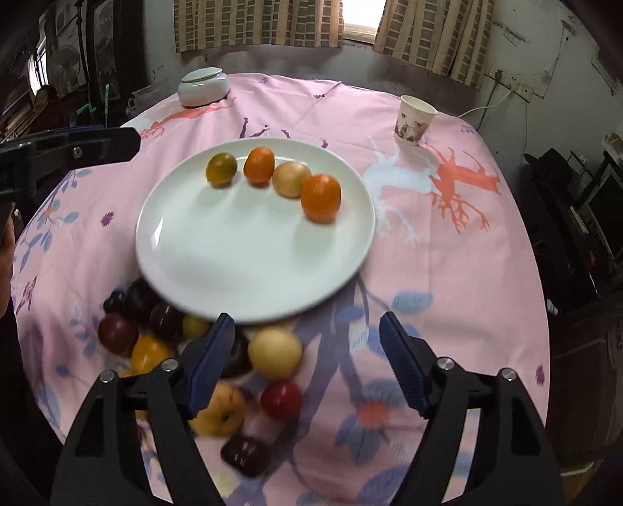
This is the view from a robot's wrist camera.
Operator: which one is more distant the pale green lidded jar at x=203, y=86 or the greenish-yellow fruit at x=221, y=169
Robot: the pale green lidded jar
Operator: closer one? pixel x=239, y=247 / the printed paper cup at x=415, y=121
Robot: pixel x=239, y=247
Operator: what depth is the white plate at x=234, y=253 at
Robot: 227mm
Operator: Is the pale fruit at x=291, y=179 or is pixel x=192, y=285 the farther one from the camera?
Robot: the pale fruit at x=291, y=179
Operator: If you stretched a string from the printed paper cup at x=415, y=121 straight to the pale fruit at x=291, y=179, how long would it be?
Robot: 268mm
